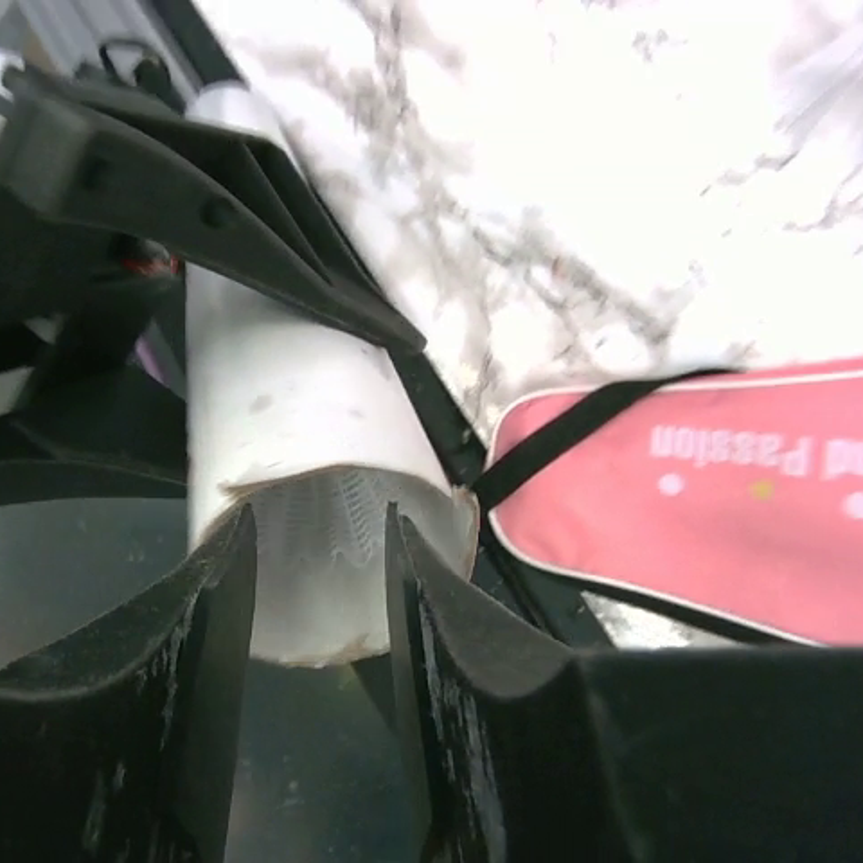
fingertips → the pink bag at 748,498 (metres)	0.266
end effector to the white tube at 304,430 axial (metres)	0.020
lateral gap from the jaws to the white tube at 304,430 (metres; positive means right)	-0.003
